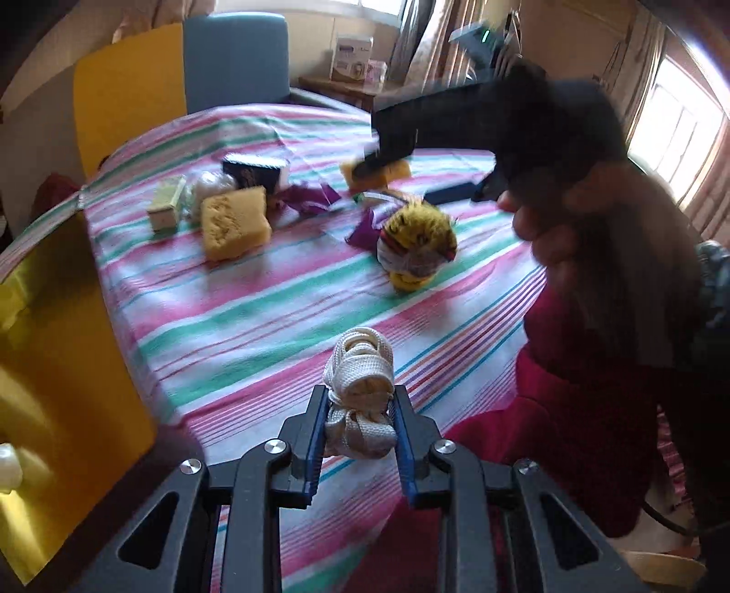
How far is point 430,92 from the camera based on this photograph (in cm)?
10.9

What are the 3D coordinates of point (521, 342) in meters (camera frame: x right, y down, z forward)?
(0.145, 0.021, 0.219)

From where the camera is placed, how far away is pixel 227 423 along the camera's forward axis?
0.145m

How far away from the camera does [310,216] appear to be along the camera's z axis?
275 mm

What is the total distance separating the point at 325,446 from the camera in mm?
104

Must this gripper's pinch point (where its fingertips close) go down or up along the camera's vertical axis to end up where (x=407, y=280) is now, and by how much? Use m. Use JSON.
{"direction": "up", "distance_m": 0.065}

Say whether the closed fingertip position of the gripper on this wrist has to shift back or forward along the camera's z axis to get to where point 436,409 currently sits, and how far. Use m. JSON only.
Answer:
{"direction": "forward", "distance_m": 0.043}

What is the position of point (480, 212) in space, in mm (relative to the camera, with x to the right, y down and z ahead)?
(172, -149, 350)

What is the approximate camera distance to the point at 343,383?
0.359ft

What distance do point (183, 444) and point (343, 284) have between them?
0.166 m

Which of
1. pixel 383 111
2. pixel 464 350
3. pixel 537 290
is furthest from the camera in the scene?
pixel 537 290

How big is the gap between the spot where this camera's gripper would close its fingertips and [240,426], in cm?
7.5

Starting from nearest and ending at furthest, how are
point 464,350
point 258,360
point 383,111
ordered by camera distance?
1. point 383,111
2. point 258,360
3. point 464,350

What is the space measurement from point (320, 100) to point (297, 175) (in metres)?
0.599

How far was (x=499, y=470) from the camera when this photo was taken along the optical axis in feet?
0.229

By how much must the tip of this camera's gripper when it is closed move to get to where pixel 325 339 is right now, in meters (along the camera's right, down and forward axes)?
(-0.022, -0.020, 0.061)

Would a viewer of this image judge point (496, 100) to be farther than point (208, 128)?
No

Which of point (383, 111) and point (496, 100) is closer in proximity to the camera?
point (496, 100)

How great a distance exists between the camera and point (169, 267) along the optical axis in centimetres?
20.2

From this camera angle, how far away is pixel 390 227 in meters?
0.207

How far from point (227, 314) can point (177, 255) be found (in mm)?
91

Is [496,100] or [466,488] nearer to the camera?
[466,488]

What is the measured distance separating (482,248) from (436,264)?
0.423 feet

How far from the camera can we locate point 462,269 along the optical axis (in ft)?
0.859

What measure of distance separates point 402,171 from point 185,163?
0.315 meters

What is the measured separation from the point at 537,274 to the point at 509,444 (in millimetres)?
239

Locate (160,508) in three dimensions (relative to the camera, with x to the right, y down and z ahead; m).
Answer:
(-0.055, 0.052, 0.049)
